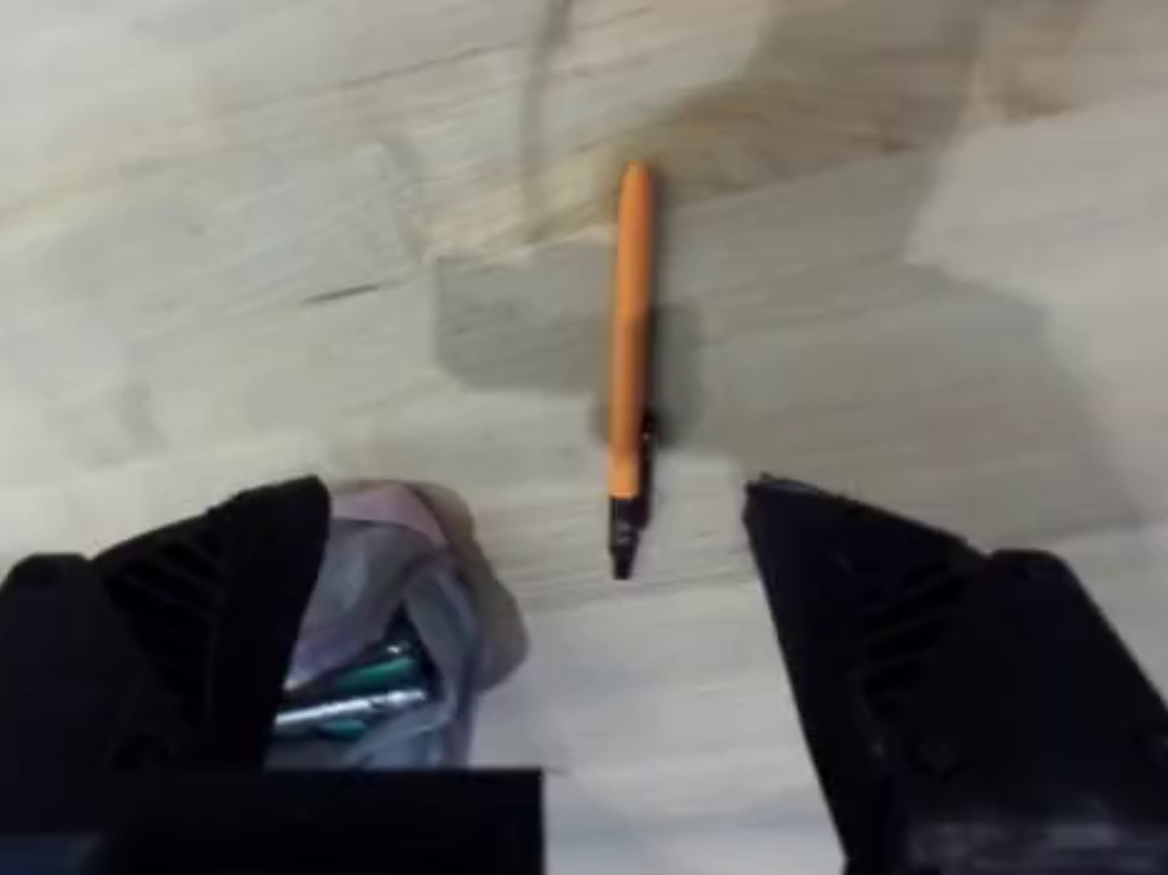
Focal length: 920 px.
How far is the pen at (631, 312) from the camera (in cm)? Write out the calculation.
Actual size ≈ 14.4 cm
Edge pixels: (628, 576), (633, 163)
Apparent size = sqrt((633 - 628)^2 + (576 - 163)^2) = 413 px
Distance = focal length * actual size / apparent size = 920 * 14.4 / 413 = 32.1 cm
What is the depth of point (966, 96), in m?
0.264
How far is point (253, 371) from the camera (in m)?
0.343
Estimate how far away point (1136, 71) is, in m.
0.254
